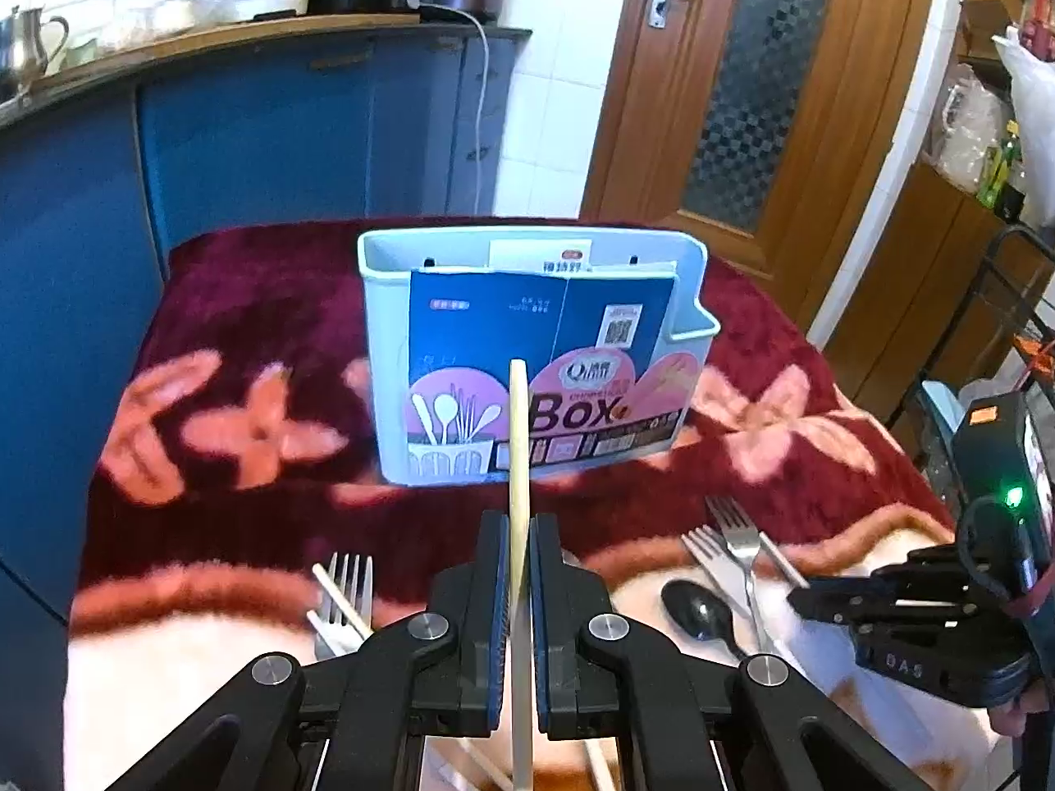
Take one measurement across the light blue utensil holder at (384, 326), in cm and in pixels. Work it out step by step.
True span: about 13.5 cm
Edges: (533, 225), (550, 473)
Span in pixels = sqrt((550 - 533)^2 + (473 - 225)^2) = 249 px
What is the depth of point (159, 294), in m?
0.487
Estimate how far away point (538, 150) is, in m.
1.473
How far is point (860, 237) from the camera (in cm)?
127.0
